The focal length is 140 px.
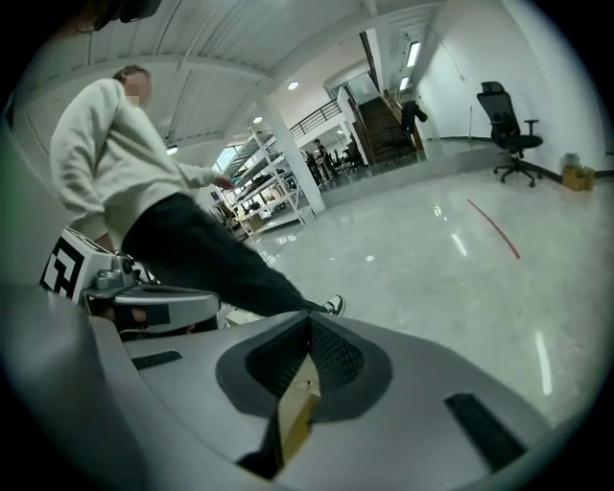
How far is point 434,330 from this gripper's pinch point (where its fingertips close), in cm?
71.1

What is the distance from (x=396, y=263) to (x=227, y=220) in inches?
262.15

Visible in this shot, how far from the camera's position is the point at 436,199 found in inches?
48.52

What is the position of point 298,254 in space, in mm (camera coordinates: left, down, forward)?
(128, 150, 1698)

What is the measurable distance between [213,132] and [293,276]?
384.4 centimetres

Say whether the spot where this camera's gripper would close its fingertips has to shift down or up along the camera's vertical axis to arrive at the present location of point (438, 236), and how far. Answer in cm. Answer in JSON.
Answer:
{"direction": "up", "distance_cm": 9.3}

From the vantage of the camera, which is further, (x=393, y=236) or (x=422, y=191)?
(x=422, y=191)

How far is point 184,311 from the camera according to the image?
10.8 cm

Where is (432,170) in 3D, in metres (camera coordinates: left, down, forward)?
(-1.827, -1.071, 1.647)

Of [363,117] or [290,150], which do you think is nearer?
[290,150]

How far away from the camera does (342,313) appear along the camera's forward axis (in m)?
0.770

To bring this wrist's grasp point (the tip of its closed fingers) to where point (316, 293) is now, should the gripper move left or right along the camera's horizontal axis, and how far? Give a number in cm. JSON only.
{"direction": "right", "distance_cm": 5.3}

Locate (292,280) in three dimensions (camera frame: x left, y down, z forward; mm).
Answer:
(160, 354, 1295)

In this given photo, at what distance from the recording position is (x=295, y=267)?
4.836 ft

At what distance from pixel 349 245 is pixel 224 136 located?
12.809 feet

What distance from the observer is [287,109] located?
21.002 feet

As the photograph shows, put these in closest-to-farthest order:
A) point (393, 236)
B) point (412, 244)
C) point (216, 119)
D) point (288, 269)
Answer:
point (412, 244) → point (393, 236) → point (288, 269) → point (216, 119)

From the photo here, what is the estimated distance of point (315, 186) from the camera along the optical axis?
275.5cm

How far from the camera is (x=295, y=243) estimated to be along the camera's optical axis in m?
2.081

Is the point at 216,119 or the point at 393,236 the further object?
the point at 216,119

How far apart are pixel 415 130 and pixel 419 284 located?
3931 mm

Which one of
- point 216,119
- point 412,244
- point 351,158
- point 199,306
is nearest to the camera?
point 199,306

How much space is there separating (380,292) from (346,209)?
173.1 cm

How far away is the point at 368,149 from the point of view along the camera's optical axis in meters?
3.360

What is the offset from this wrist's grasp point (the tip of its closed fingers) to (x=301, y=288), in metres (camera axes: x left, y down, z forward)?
(0.057, 0.321, 1.031)

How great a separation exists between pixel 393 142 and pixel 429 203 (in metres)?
1.781

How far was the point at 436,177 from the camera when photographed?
163.9 cm
